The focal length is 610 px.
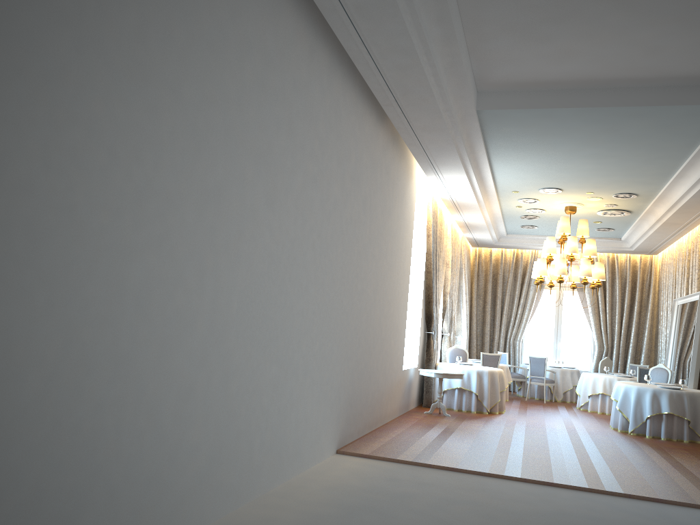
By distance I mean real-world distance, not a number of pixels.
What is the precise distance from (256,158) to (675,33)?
14.5ft

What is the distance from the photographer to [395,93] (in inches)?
269

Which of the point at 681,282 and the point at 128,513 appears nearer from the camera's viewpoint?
the point at 128,513

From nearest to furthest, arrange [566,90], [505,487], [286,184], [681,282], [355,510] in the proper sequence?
1. [355,510]
2. [286,184]
3. [505,487]
4. [566,90]
5. [681,282]

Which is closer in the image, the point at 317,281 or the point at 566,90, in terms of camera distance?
the point at 317,281

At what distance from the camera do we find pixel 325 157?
6.11 meters

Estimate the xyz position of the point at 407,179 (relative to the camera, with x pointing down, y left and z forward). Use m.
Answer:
(-1.35, -0.93, 9.83)

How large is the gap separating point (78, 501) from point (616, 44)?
630cm

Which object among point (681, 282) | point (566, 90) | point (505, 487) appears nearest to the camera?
point (505, 487)

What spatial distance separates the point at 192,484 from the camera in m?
3.99

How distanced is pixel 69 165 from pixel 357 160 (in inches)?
183

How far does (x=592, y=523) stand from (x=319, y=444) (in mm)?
2700

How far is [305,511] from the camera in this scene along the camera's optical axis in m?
4.71

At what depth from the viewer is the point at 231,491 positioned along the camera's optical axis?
14.8ft

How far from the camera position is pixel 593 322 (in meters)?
16.6

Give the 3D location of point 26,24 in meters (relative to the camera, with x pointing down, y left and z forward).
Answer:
(-0.99, 1.35, 2.54)

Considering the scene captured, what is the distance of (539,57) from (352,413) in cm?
470

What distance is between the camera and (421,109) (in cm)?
724

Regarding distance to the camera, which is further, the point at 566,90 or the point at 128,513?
the point at 566,90

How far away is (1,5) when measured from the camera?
241 cm

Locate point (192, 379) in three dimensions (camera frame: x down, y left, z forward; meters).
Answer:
(0.75, 1.02, 3.92)

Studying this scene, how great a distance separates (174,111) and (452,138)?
535 cm

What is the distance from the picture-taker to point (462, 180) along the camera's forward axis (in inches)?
409
